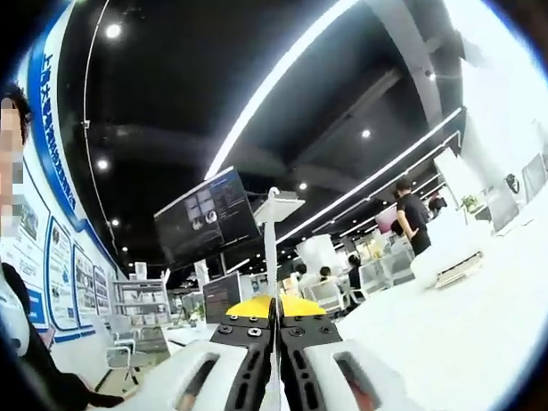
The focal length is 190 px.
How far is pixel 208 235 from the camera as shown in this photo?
0.842 m

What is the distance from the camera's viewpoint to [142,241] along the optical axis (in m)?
3.617

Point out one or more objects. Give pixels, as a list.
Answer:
- table (470, 324)

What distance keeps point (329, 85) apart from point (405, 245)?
2348mm

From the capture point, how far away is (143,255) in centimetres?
404.7

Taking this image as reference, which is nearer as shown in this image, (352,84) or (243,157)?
(352,84)

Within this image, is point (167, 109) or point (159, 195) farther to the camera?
point (159, 195)

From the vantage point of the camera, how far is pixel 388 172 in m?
4.249

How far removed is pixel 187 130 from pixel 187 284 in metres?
4.572

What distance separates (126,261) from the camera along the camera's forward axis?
4.062 m

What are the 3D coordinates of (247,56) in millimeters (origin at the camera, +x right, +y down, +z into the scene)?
(-284, -1581, 1514)

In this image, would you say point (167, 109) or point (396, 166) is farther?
point (396, 166)

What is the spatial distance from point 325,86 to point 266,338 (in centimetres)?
257.9

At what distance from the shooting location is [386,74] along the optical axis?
1792 mm

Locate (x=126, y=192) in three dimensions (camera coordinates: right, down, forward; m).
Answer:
(-2.467, -0.245, 2.418)

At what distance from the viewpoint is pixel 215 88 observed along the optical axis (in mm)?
1746

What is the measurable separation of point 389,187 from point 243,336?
19.690ft

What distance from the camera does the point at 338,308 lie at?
2465 millimetres
